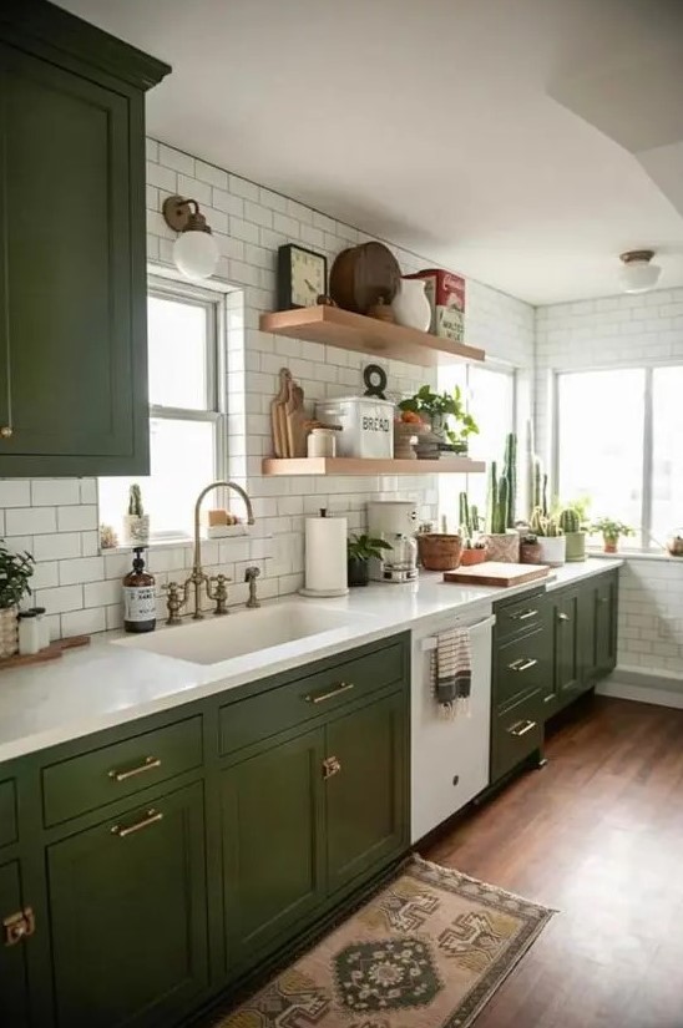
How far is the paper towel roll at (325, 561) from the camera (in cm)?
303.5
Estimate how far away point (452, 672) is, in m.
2.760
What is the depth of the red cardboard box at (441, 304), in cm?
356.8
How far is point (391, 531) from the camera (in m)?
3.424
